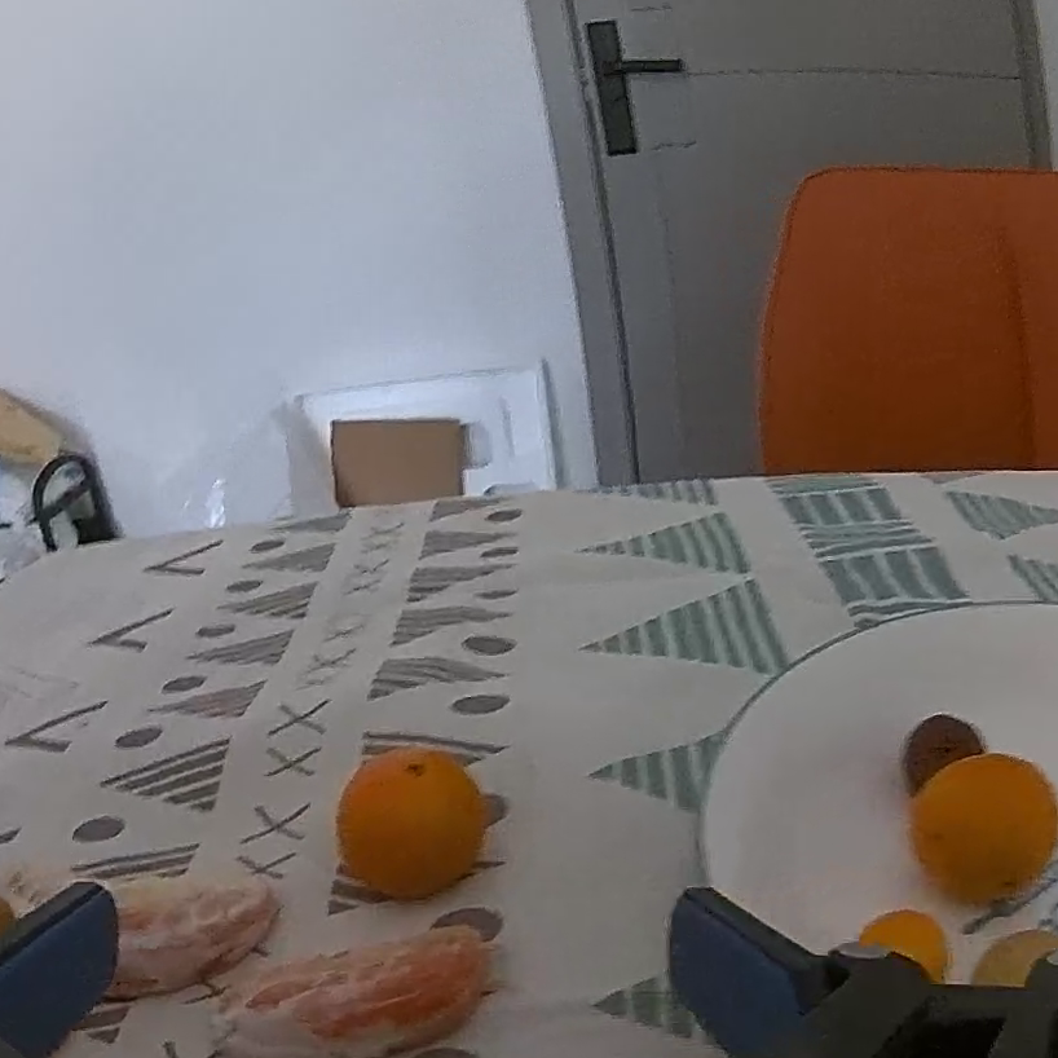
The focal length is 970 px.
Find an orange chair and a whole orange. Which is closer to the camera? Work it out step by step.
Orange chair: at (1023, 316), depth ≈ 61.3 cm
Whole orange: at (414, 823), depth ≈ 25.3 cm
Compare the depths: 25.3 < 61.3
Answer: whole orange
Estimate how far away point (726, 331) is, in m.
1.532
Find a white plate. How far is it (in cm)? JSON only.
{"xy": [1009, 649], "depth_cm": 25.1}
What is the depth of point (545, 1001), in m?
0.221
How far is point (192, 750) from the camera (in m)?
0.340
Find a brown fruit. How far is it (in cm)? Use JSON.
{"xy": [940, 746], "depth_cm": 23.3}
